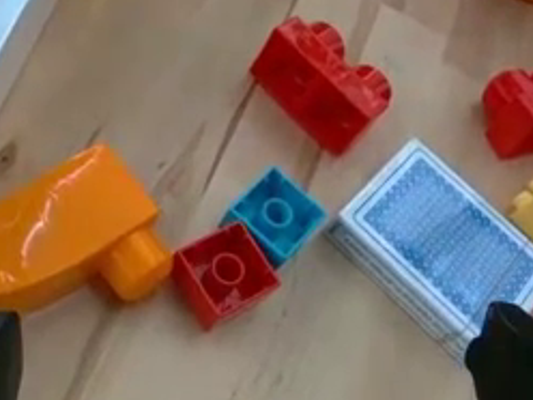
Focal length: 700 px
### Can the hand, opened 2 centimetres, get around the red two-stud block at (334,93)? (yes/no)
No

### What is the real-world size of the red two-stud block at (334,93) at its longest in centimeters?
6.1 centimetres

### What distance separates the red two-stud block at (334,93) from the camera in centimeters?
32.2 centimetres

